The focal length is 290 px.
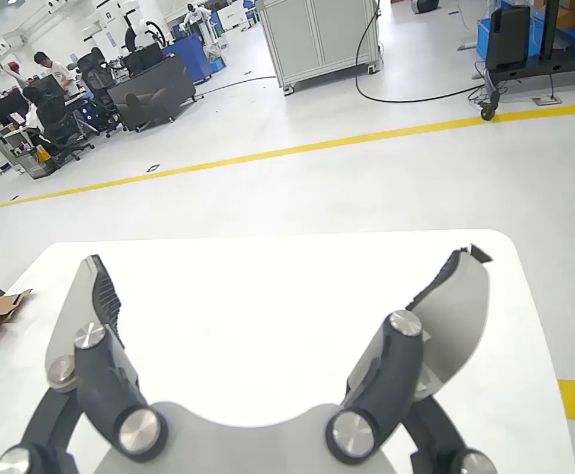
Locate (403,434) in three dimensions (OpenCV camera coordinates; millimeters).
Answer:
(104, 176, 248)

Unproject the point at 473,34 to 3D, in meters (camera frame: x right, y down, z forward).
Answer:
(1.802, -1.947, 2.702)

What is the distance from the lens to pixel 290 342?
345 millimetres

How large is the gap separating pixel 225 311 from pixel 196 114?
3.392 meters

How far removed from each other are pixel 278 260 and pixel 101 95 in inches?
148.43

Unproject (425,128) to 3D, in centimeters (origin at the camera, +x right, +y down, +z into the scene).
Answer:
(83.3, -65.2, 174.5)

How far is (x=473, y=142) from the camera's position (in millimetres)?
1521

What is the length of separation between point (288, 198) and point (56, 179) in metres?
3.114

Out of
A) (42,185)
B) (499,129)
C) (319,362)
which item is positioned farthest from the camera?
(42,185)

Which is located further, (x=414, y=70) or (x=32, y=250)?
(x=414, y=70)

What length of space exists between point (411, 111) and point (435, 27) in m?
2.167

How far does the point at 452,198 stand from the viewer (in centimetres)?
128.4

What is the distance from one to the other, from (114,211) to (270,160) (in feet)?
4.138

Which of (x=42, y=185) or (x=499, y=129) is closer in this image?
(x=499, y=129)

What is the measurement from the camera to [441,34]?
2.981 m

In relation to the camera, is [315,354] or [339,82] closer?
[315,354]

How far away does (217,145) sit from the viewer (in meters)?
2.396

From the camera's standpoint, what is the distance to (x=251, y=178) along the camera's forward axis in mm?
1867

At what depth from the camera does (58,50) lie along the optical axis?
5237mm

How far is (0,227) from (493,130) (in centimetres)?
418.1

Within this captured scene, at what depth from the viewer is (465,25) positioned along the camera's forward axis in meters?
2.983

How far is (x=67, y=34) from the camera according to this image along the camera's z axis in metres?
5.133

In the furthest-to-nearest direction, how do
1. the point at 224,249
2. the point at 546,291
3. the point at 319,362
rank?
the point at 546,291 > the point at 224,249 > the point at 319,362
